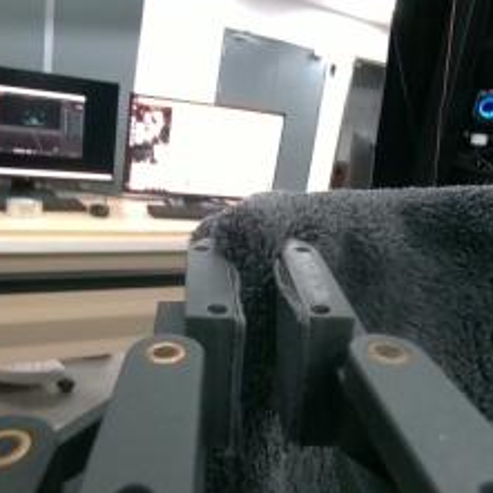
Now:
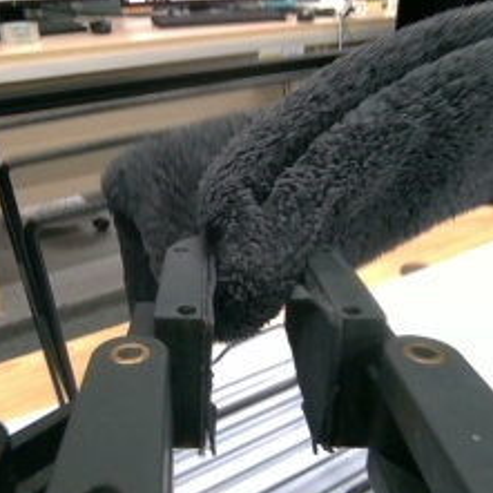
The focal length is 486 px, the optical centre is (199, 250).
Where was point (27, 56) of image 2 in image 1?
[26, 232]
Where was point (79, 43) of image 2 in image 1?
[76, 224]
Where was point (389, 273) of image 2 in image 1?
out of view
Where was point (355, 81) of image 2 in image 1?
moved
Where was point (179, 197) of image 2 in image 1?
moved
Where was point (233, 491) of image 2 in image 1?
out of view
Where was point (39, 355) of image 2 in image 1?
out of view
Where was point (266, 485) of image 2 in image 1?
out of view
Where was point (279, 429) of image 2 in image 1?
out of view
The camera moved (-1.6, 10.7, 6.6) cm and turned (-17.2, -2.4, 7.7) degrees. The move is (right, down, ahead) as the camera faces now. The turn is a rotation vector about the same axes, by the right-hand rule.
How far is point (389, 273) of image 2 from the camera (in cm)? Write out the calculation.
In image 1: out of view, so can't triangulate
Depth by eye ≈ 59.3 cm
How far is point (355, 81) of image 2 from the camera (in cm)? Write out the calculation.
In image 1: it moved, so can't triangulate
Depth by eye ≈ 11.4 cm
